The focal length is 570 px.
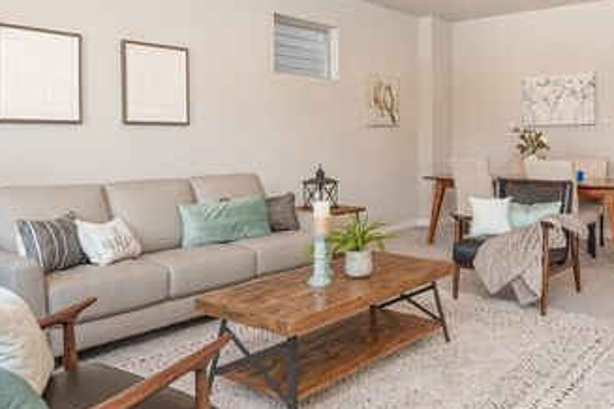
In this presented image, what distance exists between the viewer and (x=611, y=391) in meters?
2.41

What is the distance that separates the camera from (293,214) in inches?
175

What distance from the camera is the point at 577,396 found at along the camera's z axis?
7.86ft

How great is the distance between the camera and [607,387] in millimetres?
2449

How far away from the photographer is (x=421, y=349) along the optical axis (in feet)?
9.89

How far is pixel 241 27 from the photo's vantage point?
4.97 m

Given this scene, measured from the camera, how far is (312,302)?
8.29 ft

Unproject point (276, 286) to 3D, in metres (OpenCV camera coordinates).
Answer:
(-0.12, 0.37, 2.84)

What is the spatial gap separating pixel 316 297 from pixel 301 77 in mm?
3295

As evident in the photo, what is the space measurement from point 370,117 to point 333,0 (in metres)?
1.30

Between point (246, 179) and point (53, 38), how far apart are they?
1601 millimetres

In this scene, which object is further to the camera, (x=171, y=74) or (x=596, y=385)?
(x=171, y=74)

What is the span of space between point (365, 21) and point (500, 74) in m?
1.85

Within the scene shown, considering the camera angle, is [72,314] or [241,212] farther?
[241,212]

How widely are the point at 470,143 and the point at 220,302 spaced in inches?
201

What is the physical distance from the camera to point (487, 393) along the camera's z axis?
2496 mm

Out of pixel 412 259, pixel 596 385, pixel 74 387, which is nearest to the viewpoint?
pixel 74 387

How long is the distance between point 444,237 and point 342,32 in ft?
8.09

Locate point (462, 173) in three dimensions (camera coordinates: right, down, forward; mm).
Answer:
(1540, -304, 5468)

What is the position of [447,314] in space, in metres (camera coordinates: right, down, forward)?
(0.88, 0.68, 3.55)

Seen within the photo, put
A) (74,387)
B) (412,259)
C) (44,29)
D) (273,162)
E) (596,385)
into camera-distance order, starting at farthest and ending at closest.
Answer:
1. (273,162)
2. (44,29)
3. (412,259)
4. (596,385)
5. (74,387)

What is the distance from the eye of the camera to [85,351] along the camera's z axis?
339cm

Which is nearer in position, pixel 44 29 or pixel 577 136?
pixel 44 29
